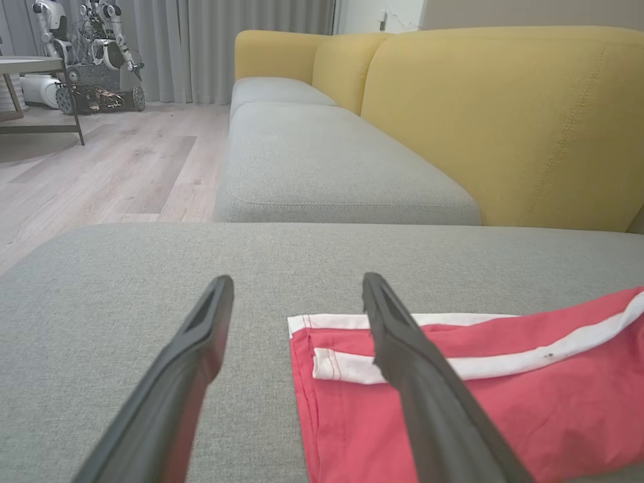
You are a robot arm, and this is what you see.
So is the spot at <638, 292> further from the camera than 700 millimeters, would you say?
No
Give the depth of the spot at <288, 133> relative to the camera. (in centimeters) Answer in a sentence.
Measured from the camera, the spot at <288, 133> is 94.2 centimeters away.
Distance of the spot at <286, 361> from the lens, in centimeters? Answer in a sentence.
The distance between the lens and the spot at <286, 361> is 24.9 centimeters.
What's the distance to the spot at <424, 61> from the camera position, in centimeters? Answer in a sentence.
The spot at <424, 61> lies at roughly 105.8 centimeters from the camera.
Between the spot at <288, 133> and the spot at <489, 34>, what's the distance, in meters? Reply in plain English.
Straight-line distance, the spot at <288, 133> to the spot at <489, 34>: 0.554 meters.
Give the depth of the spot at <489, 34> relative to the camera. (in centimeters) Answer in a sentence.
The range from the camera to the spot at <489, 34> is 83.9 centimeters.
